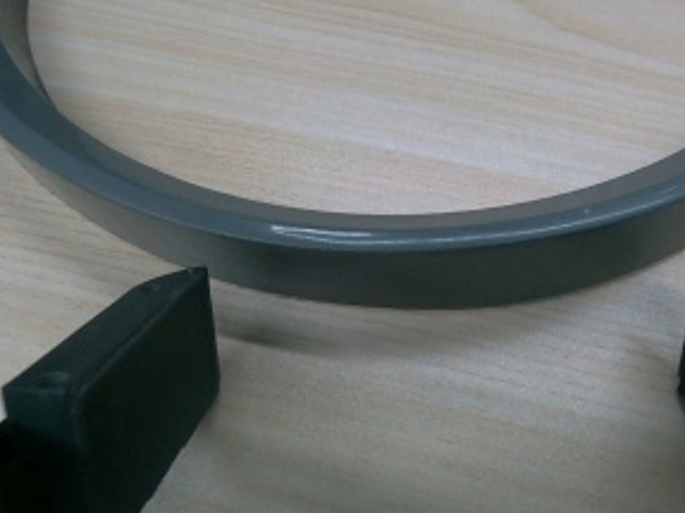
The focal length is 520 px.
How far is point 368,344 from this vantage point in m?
0.103

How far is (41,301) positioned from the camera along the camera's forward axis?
115mm

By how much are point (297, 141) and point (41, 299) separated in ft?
0.212

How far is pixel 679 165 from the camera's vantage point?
3.62 inches

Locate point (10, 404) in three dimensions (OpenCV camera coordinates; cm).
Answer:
(-3.5, 1.6, 5.9)

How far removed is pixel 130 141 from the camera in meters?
0.133

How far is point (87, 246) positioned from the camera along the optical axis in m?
0.120

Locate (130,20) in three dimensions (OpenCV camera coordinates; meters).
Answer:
(-0.060, -0.068, 0.155)

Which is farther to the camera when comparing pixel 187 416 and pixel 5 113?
pixel 5 113

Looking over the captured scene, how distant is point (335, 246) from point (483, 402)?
0.040 metres

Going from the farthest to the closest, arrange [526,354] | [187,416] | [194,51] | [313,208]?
[194,51] > [313,208] > [526,354] > [187,416]

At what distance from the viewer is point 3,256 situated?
0.398 feet

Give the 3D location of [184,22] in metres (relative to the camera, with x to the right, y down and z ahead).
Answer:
(-0.044, -0.067, 0.152)

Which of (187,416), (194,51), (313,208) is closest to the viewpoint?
(187,416)

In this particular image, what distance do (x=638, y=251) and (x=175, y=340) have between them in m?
0.085

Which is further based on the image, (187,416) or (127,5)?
(127,5)

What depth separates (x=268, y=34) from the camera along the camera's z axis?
14.7 cm

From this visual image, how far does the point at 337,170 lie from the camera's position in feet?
0.405

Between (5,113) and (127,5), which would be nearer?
(5,113)

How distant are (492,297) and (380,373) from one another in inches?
1.05

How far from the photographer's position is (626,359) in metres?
0.095

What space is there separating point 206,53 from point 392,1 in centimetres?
5.5
